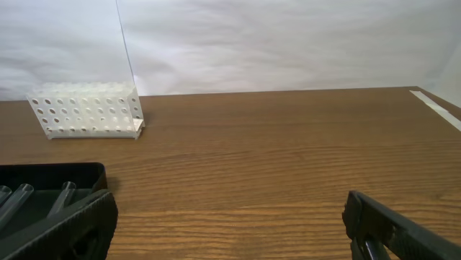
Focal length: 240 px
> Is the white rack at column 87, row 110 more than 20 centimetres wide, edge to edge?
no
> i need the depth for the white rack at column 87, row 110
42.6 centimetres
